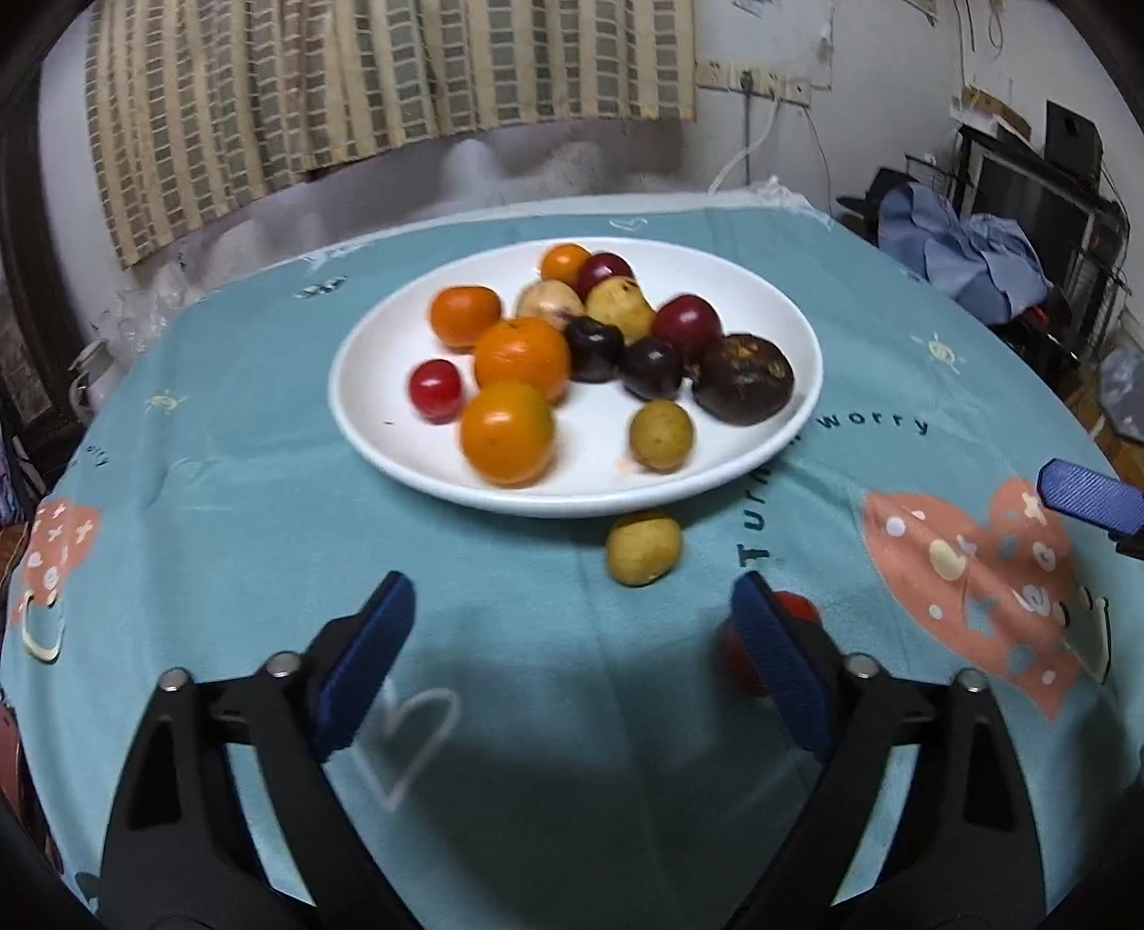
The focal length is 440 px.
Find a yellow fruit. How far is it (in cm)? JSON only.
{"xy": [643, 547], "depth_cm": 14.0}
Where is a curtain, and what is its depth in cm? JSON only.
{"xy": [357, 107], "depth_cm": 52.9}
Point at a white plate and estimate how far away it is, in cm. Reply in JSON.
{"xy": [723, 283], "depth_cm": 26.4}
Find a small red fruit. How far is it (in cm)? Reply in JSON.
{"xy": [434, 388], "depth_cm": 19.2}
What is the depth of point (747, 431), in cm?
18.2
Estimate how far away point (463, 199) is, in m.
0.86
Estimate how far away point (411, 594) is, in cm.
10.3
